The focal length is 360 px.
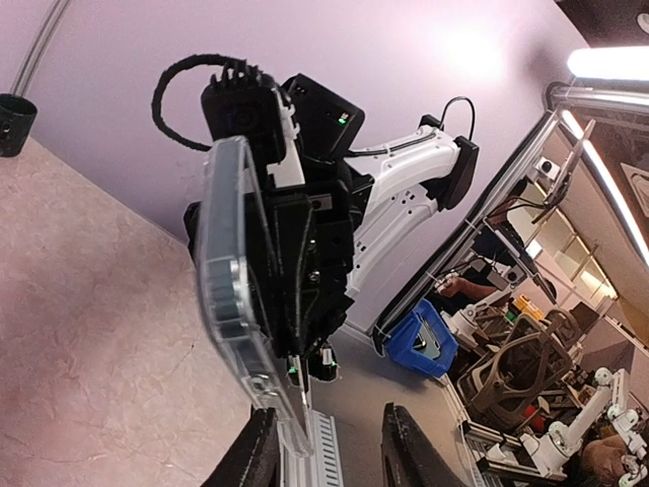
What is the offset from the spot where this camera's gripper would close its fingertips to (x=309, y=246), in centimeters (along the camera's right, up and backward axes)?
(-0.9, 5.0, -9.1)

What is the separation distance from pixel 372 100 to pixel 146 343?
1.861 ft

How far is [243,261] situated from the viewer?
0.238ft

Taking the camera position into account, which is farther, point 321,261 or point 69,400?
point 69,400

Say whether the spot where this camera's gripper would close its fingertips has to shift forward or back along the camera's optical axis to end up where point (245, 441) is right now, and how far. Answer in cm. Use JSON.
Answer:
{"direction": "back", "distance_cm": 2.1}

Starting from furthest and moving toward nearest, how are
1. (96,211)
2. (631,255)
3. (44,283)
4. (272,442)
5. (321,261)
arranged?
(631,255)
(96,211)
(44,283)
(321,261)
(272,442)

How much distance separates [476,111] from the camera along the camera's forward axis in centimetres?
67.2

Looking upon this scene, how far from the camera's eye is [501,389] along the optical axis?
1878 millimetres

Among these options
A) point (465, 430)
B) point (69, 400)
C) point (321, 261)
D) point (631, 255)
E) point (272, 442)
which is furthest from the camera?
point (631, 255)

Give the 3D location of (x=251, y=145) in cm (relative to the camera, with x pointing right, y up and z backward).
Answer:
(-3.6, 4.8, -16.9)

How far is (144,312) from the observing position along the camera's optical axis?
42.8cm

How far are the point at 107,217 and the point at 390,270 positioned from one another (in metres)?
0.585

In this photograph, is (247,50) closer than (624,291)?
Yes

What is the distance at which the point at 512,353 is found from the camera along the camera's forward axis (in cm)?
202.7

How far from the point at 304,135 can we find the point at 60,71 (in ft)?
2.261

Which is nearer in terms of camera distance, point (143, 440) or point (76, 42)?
point (143, 440)

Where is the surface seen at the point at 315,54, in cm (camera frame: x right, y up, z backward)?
(-1.8, 35.6, -60.9)

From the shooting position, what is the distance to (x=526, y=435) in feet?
2.585

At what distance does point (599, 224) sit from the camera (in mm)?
3801

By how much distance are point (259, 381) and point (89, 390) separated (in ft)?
1.026

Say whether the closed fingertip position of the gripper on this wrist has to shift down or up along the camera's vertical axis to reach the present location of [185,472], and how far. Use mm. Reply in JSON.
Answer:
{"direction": "down", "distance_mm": 170}

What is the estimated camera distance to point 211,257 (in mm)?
71

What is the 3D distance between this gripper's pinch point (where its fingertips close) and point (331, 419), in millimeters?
448

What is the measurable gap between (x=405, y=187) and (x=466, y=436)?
61.0 cm

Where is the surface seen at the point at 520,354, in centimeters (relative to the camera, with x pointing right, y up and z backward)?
(126.1, -71.2, -200.8)

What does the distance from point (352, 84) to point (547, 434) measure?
979 mm

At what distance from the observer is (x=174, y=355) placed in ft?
1.330
